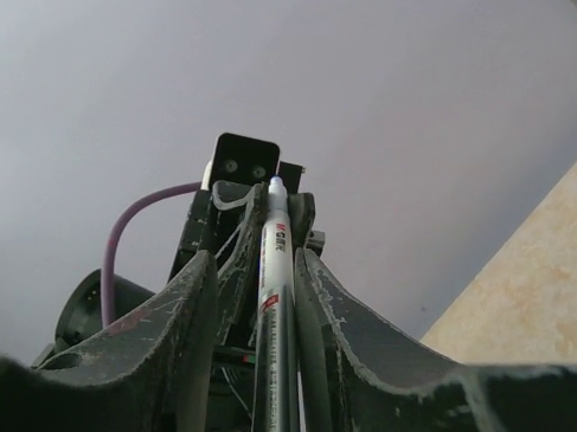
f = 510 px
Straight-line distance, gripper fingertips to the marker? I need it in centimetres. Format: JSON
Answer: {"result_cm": 5.9}
